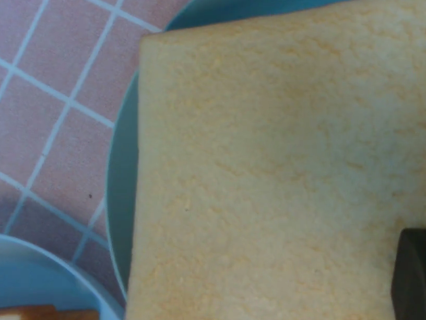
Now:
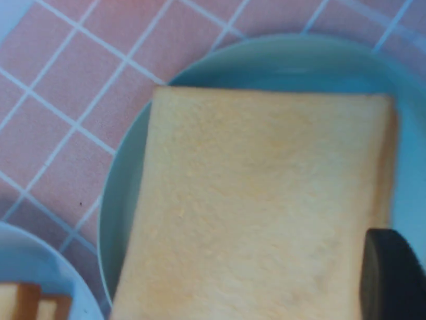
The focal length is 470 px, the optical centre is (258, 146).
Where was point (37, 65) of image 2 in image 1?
[17, 37]
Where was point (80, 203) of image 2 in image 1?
[89, 195]
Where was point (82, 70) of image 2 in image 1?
[67, 34]
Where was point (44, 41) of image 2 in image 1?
[19, 6]
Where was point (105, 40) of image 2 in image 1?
out of view
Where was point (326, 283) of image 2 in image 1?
hidden
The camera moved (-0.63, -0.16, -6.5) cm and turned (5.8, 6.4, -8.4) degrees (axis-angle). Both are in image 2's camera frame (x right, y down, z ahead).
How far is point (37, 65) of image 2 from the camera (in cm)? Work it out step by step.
Same point in image 1: (17, 37)
Lens distortion: small
Without the rotation = (17, 37) rotated by (-5.8, -6.4, 8.4) degrees = (-31, 42)
Parallax in x = -31 − 37 = -68 px
Pixels from centre = -31 − 258 = -289 px
Depth = (focal length × move right − pixels from centre × move ahead) ÷ parallax = (470 × (-0.63) − (-289) × (-6.5)) ÷ (-68) = (-296.1 − 1878.5) ÷ (-68) = -2174.6 ÷ (-68) = 32.0 cm
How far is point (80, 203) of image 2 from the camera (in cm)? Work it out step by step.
Same point in image 1: (89, 195)
Lens distortion: small
Without the rotation = (89, 195) rotated by (-5.8, -6.4, 8.4) degrees = (15, 216)
Parallax in x = 15 − 80 = -65 px
Pixels from centre = 15 − 258 = -243 px
Depth = (focal length × move right − pixels from centre × move ahead) ÷ parallax = (470 × (-0.63) − (-243) × (-6.5)) ÷ (-65) = (-296.1 − 1579.5) ÷ (-65) = -1875.6 ÷ (-65) = 28.9 cm
